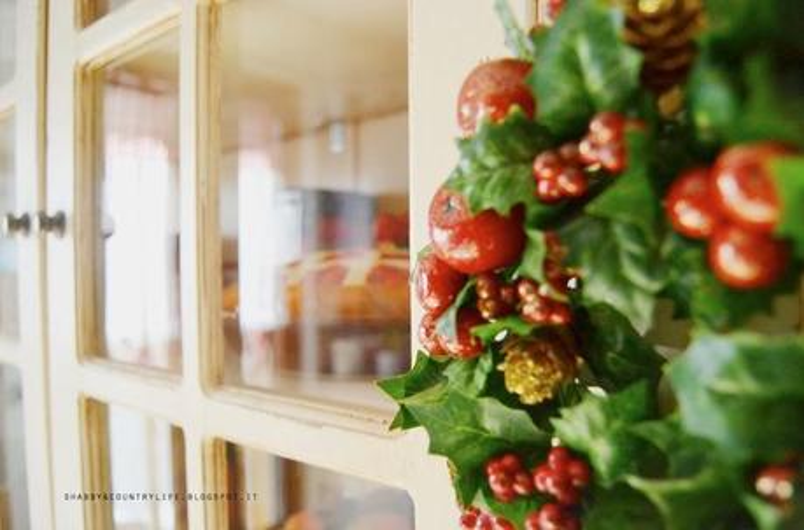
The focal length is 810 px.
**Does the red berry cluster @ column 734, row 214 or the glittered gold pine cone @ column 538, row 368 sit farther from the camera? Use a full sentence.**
Ranking the red berry cluster @ column 734, row 214 and the glittered gold pine cone @ column 538, row 368 by depth, the farther comes out as the glittered gold pine cone.

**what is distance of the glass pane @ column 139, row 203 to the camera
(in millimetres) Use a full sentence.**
The distance from the camera to the glass pane @ column 139, row 203 is 722 millimetres.

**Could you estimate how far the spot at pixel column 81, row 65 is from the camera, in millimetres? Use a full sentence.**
The distance between the lens and the spot at pixel column 81, row 65 is 707 millimetres.

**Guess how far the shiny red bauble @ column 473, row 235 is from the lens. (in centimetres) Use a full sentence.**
The shiny red bauble @ column 473, row 235 sits 27.9 centimetres from the camera.

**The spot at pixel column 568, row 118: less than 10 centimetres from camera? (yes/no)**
no

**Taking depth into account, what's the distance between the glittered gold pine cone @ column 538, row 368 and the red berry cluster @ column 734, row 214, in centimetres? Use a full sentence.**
Going straight from the glittered gold pine cone @ column 538, row 368 to the red berry cluster @ column 734, row 214 covers 9.6 centimetres.

